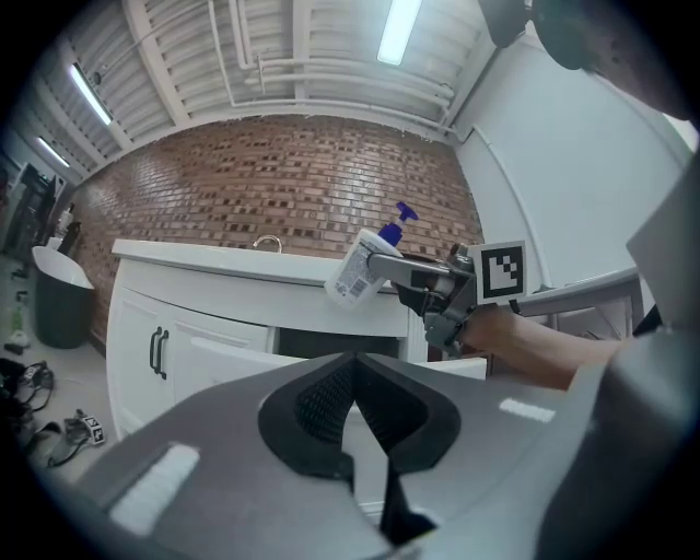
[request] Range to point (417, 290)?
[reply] 18.7 centimetres
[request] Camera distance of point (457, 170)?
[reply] 129.0 centimetres
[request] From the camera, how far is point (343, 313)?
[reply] 34.0 centimetres
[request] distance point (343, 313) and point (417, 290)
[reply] 18.9 centimetres
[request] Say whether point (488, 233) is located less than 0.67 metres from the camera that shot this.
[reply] nope
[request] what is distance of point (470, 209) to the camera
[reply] 117.2 centimetres
